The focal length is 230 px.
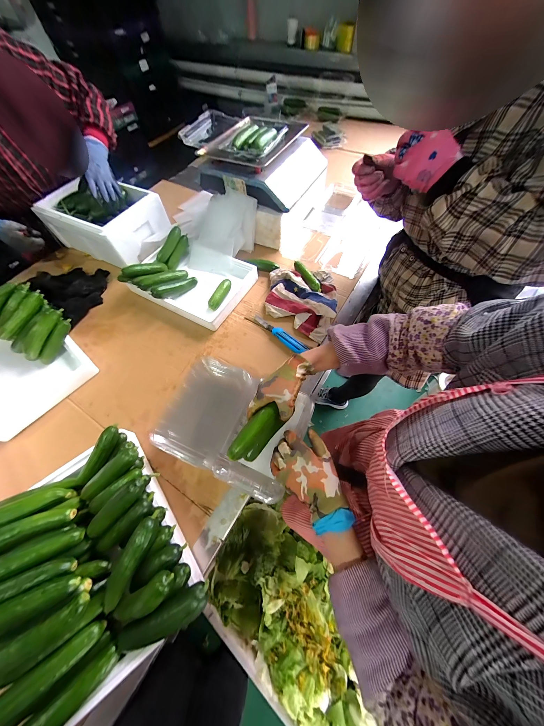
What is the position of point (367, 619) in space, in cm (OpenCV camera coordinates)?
(10.8, 29.0, 26.0)

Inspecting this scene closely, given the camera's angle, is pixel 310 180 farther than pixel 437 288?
Yes

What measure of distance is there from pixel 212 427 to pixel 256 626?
2.219ft

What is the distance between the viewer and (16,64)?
24.13 inches

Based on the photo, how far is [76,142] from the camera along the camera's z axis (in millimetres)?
726

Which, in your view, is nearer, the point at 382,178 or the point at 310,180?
the point at 382,178

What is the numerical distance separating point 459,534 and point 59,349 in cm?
86.4

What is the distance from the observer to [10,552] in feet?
1.161

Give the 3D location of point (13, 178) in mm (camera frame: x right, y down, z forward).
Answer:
(-771, -550, 684)

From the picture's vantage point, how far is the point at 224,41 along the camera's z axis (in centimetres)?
158.8

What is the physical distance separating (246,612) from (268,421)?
0.758 meters

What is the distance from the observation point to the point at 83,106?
71.1 centimetres

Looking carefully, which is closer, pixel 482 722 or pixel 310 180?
pixel 482 722

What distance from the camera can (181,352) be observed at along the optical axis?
25.59 inches

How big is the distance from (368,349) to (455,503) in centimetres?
22.9

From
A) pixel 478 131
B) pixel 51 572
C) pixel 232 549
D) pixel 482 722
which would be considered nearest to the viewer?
pixel 482 722

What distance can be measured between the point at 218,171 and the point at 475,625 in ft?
3.308

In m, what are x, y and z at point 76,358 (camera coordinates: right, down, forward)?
(-0.536, -0.013, 0.630)

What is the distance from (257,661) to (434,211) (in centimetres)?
119.1

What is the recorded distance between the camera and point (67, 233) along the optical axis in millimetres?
791

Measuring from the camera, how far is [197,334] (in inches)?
26.76

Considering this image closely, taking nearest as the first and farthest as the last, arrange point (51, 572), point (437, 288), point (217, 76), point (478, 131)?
point (51, 572) < point (478, 131) < point (437, 288) < point (217, 76)

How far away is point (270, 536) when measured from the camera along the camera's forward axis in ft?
2.429
